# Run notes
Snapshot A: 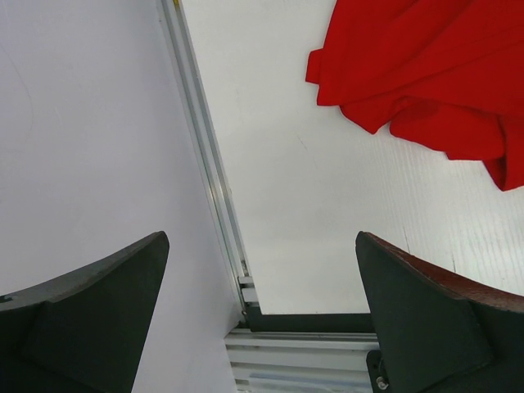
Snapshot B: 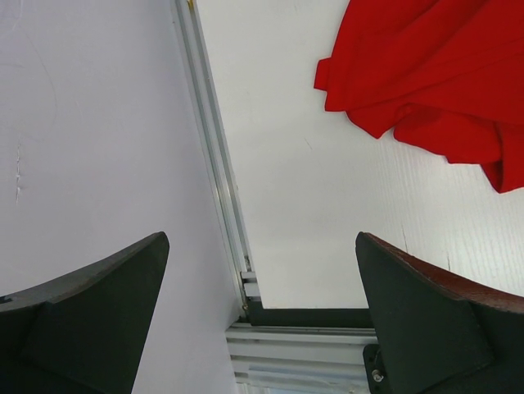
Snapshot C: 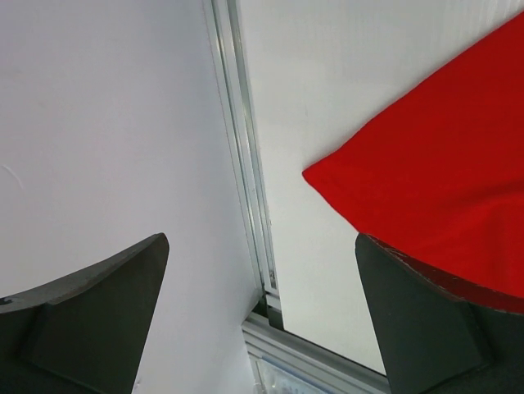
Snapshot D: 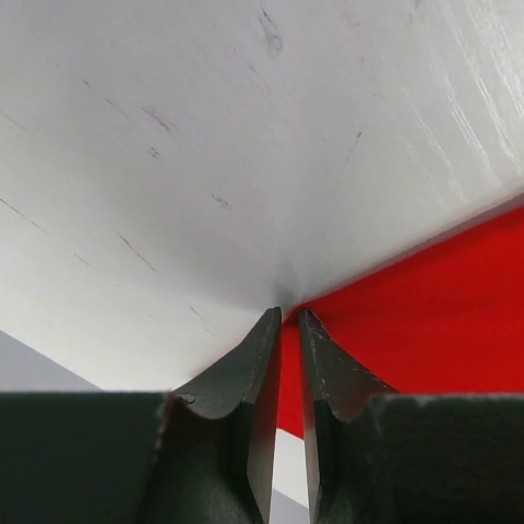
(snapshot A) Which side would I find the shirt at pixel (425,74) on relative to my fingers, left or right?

The shirt at pixel (425,74) lies to the gripper's right.

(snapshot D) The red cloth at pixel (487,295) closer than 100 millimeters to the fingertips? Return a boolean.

true

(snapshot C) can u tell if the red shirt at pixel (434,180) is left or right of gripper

For alignment with the red shirt at pixel (434,180), the direction of travel is right.

